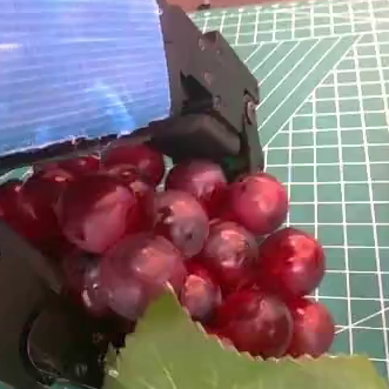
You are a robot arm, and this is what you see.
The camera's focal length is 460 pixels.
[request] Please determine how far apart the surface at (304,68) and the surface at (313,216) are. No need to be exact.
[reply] 10 cm
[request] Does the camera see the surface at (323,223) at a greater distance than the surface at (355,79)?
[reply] No
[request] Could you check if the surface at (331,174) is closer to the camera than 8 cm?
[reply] No
